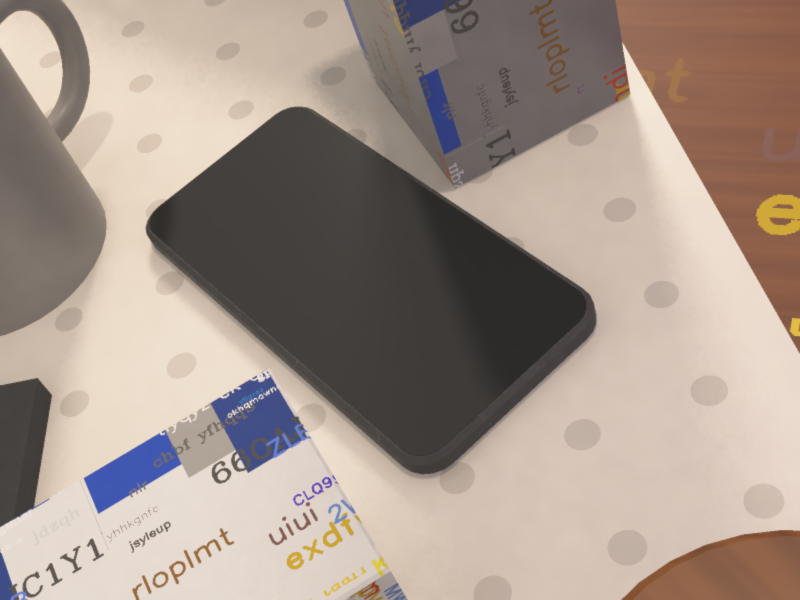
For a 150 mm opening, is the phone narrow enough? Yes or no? yes
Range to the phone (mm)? around 392 mm
